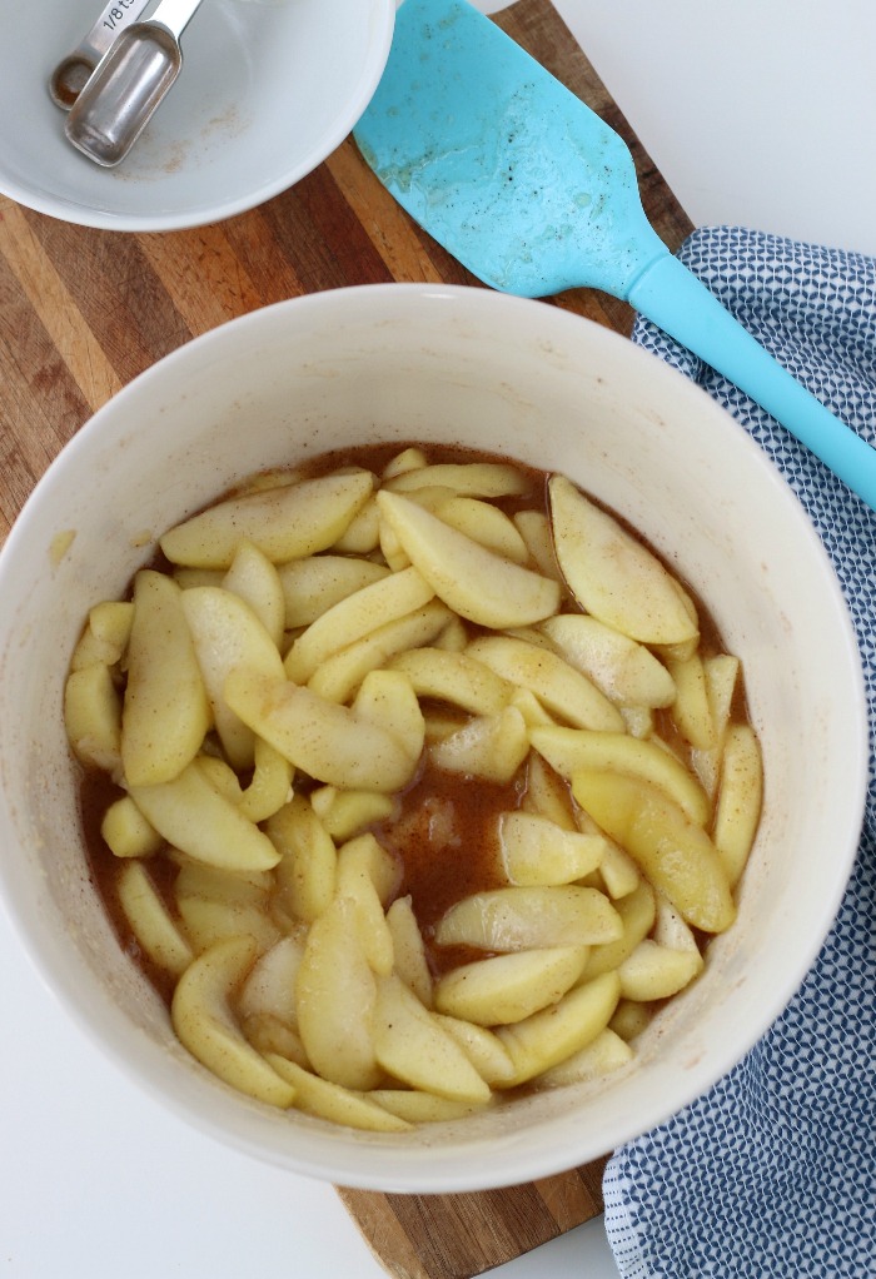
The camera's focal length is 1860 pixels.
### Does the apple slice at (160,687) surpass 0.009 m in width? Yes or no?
yes

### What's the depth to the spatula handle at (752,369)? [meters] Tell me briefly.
That's 0.576 m.

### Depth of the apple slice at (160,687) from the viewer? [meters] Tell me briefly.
0.528 m or so.

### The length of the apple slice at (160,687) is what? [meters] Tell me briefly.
It's 0.059 m long.

